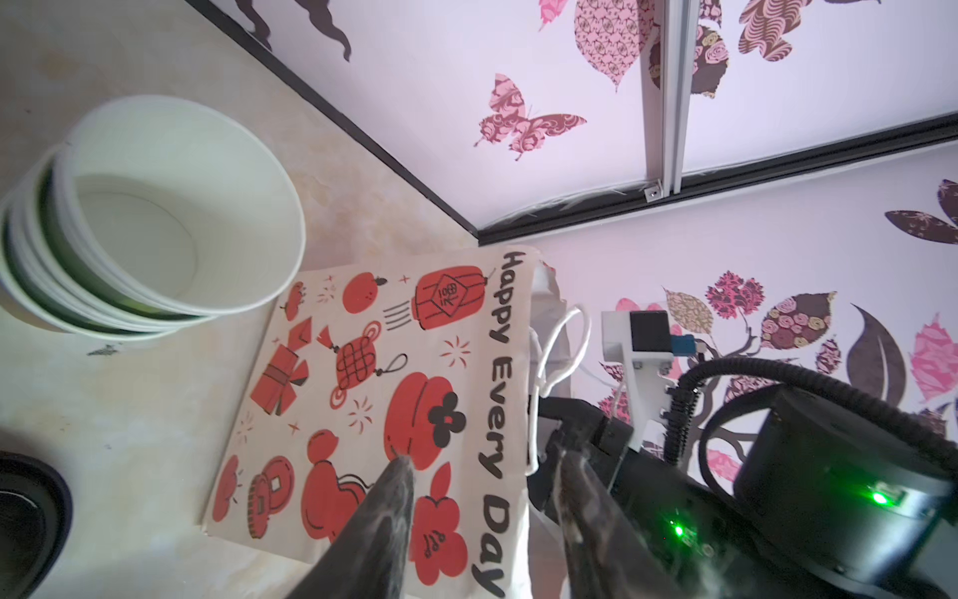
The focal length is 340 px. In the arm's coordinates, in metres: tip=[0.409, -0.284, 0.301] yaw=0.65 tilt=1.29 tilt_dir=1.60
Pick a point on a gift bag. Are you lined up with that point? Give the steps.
Gift bag: pixel (390, 369)
Spot straight below the gripper: (64, 466)
Offset right in the picture ≈ 0.076 m
Offset up in the picture ≈ 0.052 m
Picture right, in the arm's axes = (cos(yaw), sin(yaw)) = (cos(0.65), sin(0.65)) = (0.796, 0.605)
Picture up, in the arm's axes = (-sin(yaw), cos(yaw)) = (-0.605, 0.796)
Move = offset right × picture right + offset up × picture up = 0.076 × (0.796, 0.605) + 0.052 × (-0.605, 0.796) = (0.029, 0.087) m
New position = tip + move = (0.409, -0.284) + (0.029, 0.087) = (0.438, -0.197) m
Distance to move = √(0.029² + 0.087²) = 0.092 m
Lined up (within 0.02 m)? 0.092 ≥ 0.02, so no
